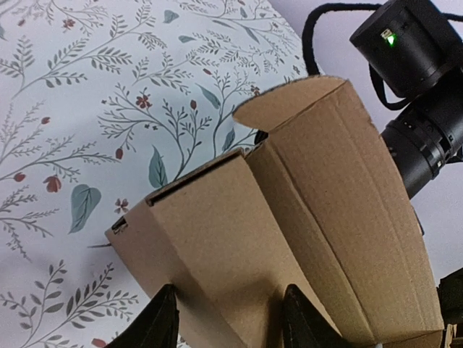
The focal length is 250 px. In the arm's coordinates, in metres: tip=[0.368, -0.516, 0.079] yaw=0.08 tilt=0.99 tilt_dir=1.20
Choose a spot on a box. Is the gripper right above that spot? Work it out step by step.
Box: at (309, 210)
Where the gripper would land: (230, 297)
Error right in the picture ≈ 0.016 m
Error up in the picture ≈ 0.033 m
Picture right, in the arm's axes = (cos(yaw), sin(yaw)) = (cos(0.08), sin(0.08)) = (0.997, 0.080)
Picture up, in the arm's axes = (-sin(yaw), cos(yaw)) = (-0.080, 0.997)
Move = error right × picture right + error up × picture up = 0.016 × (0.997, 0.080) + 0.033 × (-0.080, 0.997) = (0.013, 0.034) m
Target = tip + move = (0.368, -0.516) + (0.013, 0.034) = (0.381, -0.482) m
Distance to move = √(0.013² + 0.034²) = 0.036 m
Lined up (within 0.02 m)? 0.036 ≥ 0.02, so no
